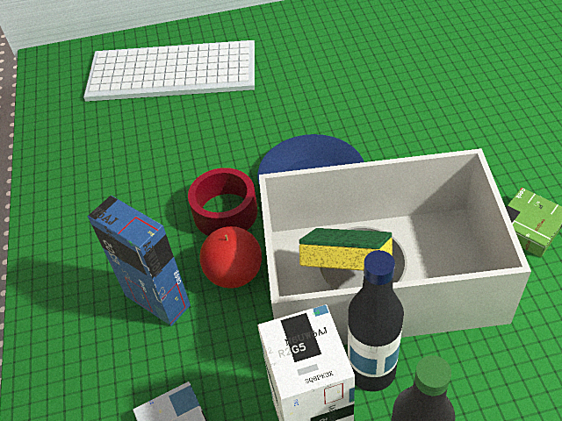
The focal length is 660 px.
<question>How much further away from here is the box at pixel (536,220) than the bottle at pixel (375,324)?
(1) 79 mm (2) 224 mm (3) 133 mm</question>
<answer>2</answer>
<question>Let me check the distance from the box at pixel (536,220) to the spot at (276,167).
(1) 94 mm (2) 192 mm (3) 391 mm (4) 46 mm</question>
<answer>3</answer>
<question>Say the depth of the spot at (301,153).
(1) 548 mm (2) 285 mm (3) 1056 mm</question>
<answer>3</answer>
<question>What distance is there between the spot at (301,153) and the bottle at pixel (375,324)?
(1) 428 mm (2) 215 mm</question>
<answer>1</answer>
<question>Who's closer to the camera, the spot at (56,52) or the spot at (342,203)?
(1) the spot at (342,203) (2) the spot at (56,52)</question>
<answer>1</answer>
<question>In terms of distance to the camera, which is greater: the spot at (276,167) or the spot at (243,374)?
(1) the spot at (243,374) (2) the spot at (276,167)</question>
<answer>2</answer>
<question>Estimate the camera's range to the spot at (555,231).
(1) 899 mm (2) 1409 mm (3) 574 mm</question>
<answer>1</answer>
